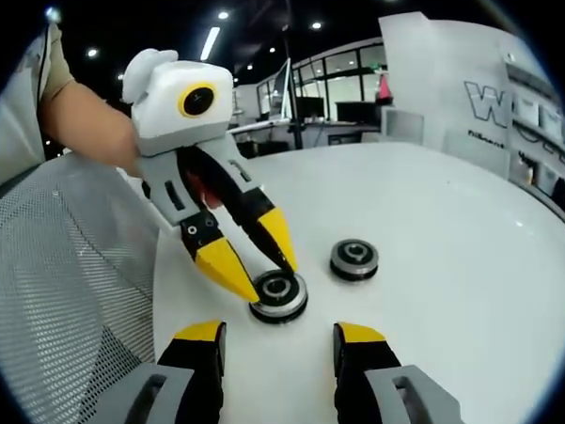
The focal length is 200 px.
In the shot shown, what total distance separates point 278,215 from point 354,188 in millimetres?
243

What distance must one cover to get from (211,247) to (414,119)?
182.7 cm

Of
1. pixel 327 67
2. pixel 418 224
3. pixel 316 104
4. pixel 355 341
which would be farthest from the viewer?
pixel 327 67

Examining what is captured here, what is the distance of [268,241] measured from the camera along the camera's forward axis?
0.142 metres

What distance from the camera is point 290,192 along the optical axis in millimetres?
343

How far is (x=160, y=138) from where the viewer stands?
0.109 m

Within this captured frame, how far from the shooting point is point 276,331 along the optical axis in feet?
0.389

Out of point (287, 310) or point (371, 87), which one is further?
point (371, 87)

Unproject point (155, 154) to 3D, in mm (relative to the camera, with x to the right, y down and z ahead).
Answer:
(-93, -44, 121)

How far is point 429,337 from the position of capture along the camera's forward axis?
0.091 meters

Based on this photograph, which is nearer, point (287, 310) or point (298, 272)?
point (287, 310)

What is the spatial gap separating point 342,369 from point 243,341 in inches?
2.94

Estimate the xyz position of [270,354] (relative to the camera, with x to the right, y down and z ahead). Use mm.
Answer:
(-8, 90, 102)

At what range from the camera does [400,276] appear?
0.490 feet

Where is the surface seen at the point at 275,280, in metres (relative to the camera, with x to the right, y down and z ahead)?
(-0.005, 0.049, 0.136)

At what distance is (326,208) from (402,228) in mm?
111

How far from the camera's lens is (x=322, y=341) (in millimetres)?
108

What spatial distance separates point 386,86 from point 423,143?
3.335 ft

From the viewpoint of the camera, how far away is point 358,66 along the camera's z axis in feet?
8.444

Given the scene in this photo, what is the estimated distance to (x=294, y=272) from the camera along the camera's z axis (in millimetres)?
138

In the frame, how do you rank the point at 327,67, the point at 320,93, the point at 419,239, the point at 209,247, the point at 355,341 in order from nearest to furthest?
the point at 355,341 < the point at 209,247 < the point at 419,239 < the point at 327,67 < the point at 320,93

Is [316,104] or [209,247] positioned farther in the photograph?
[316,104]

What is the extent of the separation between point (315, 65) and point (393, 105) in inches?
89.86
